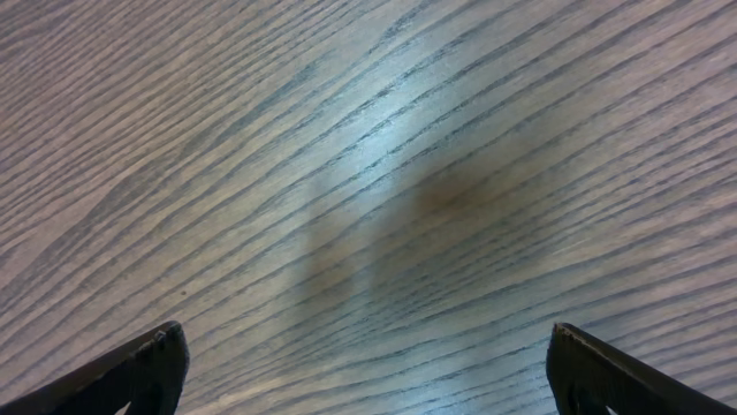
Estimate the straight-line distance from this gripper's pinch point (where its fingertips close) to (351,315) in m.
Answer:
0.078

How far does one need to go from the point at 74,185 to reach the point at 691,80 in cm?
27.5

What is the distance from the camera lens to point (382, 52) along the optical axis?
0.505 ft

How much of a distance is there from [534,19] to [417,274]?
0.113m

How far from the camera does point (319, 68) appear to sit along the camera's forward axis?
15.9cm

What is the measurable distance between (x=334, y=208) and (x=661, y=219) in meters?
0.131

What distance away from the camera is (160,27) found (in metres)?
0.169

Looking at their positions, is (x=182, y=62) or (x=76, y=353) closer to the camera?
(x=182, y=62)

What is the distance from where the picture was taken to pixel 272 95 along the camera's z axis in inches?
6.46

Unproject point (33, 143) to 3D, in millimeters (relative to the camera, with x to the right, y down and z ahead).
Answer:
(-168, -32, 187)

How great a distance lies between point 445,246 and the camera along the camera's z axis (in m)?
0.160

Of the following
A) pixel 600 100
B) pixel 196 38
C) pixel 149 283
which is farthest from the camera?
pixel 149 283

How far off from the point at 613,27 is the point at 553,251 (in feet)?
0.291

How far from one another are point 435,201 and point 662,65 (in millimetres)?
98

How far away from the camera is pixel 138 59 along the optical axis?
0.172 meters

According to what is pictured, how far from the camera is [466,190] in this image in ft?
0.510

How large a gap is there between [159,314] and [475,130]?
0.175 meters

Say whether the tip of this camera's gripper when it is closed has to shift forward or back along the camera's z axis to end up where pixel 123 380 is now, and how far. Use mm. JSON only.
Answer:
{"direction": "back", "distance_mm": 24}

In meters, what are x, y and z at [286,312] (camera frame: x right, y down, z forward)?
(-0.037, 0.050, 0.176)

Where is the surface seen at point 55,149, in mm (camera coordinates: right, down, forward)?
(-155, -28, 186)

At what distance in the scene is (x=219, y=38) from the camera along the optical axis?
165mm

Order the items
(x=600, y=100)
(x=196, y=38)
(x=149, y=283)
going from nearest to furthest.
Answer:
(x=600, y=100) → (x=196, y=38) → (x=149, y=283)

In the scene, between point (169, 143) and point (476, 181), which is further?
point (169, 143)

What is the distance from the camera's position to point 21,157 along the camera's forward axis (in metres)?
0.190

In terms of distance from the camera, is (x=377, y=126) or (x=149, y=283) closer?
(x=377, y=126)

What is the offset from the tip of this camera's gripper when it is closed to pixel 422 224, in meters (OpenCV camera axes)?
(0.025, -0.027, 0.065)

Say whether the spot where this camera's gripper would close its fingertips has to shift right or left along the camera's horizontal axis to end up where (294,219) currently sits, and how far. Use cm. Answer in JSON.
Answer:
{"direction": "left", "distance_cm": 3.2}
